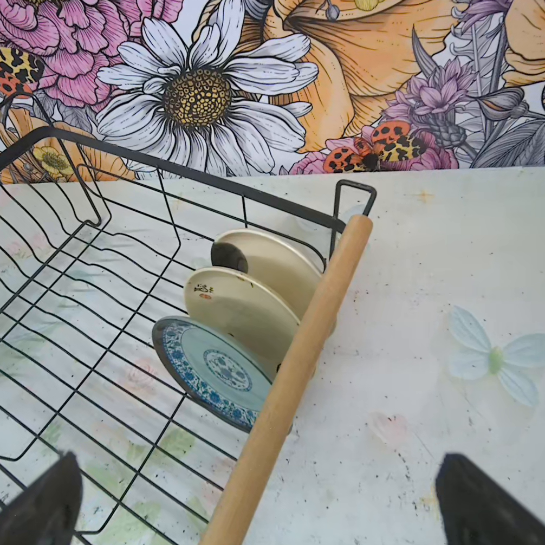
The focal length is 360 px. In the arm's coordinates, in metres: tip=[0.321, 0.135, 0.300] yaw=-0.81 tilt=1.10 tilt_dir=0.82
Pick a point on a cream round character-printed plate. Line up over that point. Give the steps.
Cream round character-printed plate: at (232, 303)
Going straight down, the gripper lands at: (296, 529)
Error right in the picture ≈ -0.046 m
Error up in the picture ≈ 0.162 m
Picture right, in the arm's axes = (cos(yaw), sin(yaw)) = (cos(-0.81), sin(-0.81)) = (0.689, -0.724)
Picture up, in the arm's axes = (-sin(yaw), cos(yaw)) = (0.724, 0.689)
Move = error right * picture right + error up * picture up = -0.046 * (0.689, -0.724) + 0.162 * (0.724, 0.689) = (0.086, 0.145) m
Target = tip + move = (0.321, 0.135) + (0.086, 0.145) = (0.407, 0.280) m
Length of the move = sqrt(0.086^2 + 0.145^2) = 0.169 m
Lined up to begin with (within 0.02 m)? 0.169 >= 0.02, so no
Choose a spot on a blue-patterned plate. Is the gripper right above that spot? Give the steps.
Blue-patterned plate: at (211, 364)
Going straight down, the gripper lands at: (296, 529)
Error right in the picture ≈ -0.072 m
Error up in the picture ≈ 0.122 m
Picture right, in the arm's axes = (cos(yaw), sin(yaw)) = (cos(-0.81), sin(-0.81)) = (0.689, -0.724)
Picture up, in the arm's axes = (-sin(yaw), cos(yaw)) = (0.724, 0.689)
Move = error right * picture right + error up * picture up = -0.072 * (0.689, -0.724) + 0.122 * (0.724, 0.689) = (0.039, 0.136) m
Target = tip + move = (0.321, 0.135) + (0.039, 0.136) = (0.360, 0.271) m
Length of the move = sqrt(0.039^2 + 0.136^2) = 0.141 m
Lined up (within 0.02 m)? 0.141 >= 0.02, so no
